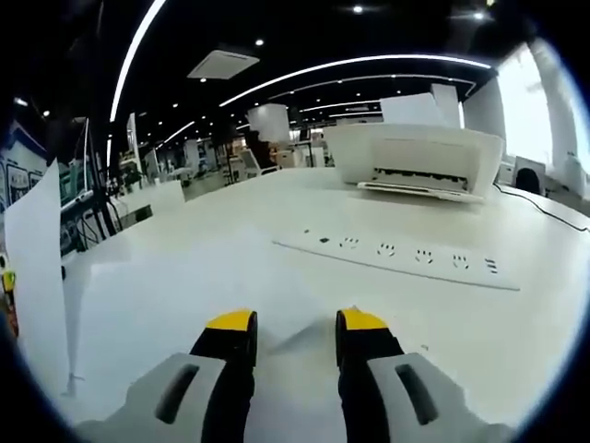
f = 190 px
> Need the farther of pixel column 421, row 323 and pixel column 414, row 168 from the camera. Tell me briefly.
Looks like pixel column 414, row 168.
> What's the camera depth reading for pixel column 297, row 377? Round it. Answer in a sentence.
The depth is 8 centimetres.
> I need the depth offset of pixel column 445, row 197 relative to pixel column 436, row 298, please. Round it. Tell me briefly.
Around 16 centimetres deeper.
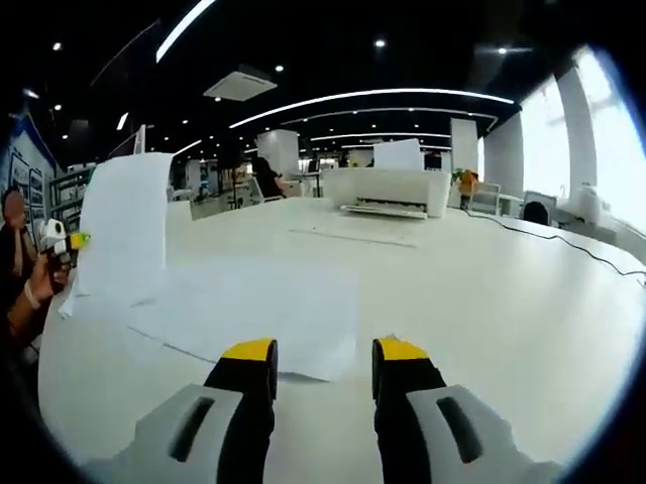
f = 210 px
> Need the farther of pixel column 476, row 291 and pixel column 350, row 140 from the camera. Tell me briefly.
Looks like pixel column 350, row 140.
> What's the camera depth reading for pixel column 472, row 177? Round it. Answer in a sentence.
The depth is 221 centimetres.
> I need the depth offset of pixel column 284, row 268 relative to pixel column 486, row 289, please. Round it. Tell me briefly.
Around 9 centimetres deeper.
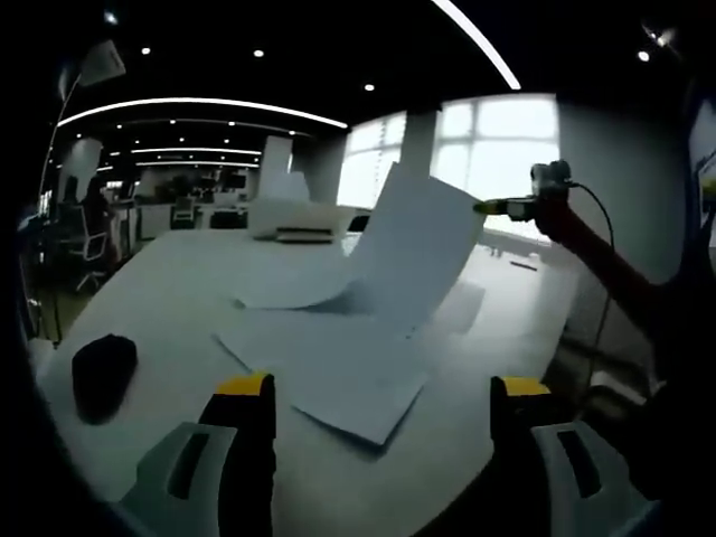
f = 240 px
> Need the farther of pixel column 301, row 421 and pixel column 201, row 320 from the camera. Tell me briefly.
Looks like pixel column 201, row 320.
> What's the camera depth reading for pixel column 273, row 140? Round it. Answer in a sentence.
The depth is 477 centimetres.
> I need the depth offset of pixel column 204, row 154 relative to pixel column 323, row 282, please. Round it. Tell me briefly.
Around 365 centimetres deeper.
